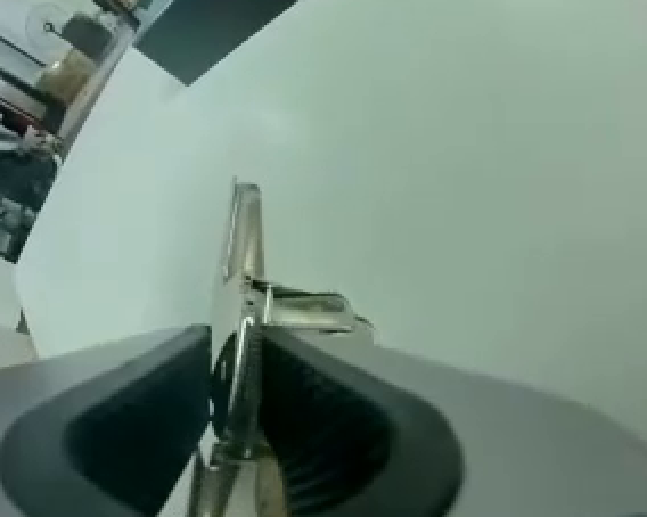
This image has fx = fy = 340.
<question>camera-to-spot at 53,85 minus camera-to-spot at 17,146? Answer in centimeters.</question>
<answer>It's 128 cm deeper.</answer>
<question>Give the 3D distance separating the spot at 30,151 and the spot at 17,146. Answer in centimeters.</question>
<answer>It comes to 17 cm.</answer>
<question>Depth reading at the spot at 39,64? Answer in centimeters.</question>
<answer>It's roughly 394 cm from the lens.</answer>
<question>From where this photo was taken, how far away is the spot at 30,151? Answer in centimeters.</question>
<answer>Looks like 278 cm.</answer>
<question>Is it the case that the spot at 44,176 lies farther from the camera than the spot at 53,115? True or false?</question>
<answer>false</answer>
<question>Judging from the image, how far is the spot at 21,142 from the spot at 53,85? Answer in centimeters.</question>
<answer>~221 cm</answer>
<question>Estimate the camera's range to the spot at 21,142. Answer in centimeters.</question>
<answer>The depth is 267 cm.</answer>
